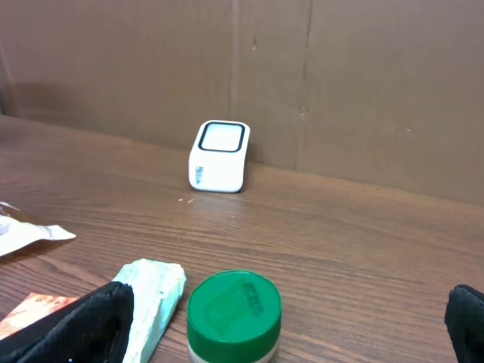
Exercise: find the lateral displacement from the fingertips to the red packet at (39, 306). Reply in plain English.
Measured left/right from the fingertips, the red packet at (39, 306) sits 221 millimeters left.
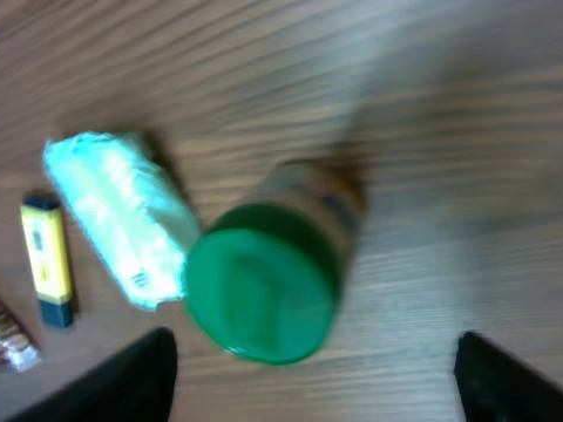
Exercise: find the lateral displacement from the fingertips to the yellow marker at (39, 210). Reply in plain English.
Measured left/right from the fingertips, the yellow marker at (39, 210) sits 195 millimeters left.
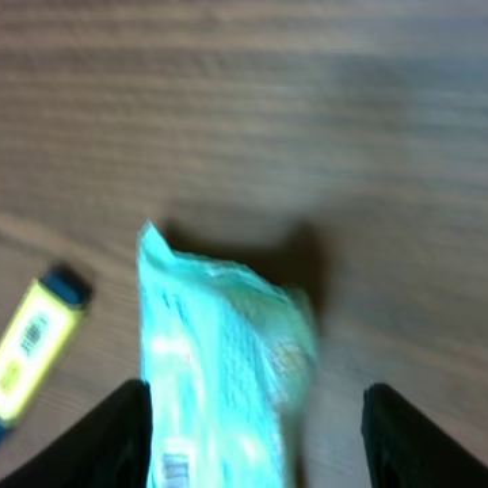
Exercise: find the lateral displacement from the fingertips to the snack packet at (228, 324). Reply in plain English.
Measured left/right from the fingertips, the snack packet at (228, 324) sits 12 millimeters left.
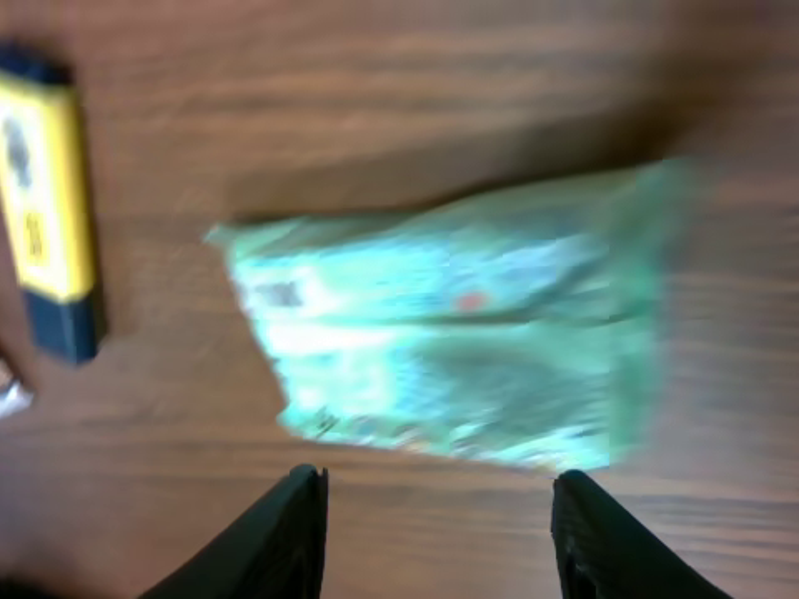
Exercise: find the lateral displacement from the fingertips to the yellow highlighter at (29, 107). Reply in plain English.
Measured left/right from the fingertips, the yellow highlighter at (29, 107) sits 124 millimeters left.
